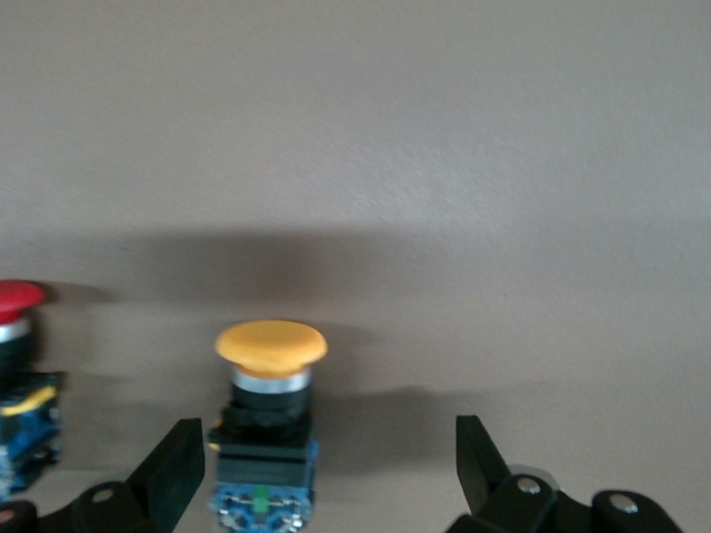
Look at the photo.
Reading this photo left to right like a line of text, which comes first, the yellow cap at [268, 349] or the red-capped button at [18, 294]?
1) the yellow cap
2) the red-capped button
2)
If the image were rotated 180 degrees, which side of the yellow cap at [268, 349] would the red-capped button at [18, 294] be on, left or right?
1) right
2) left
1)
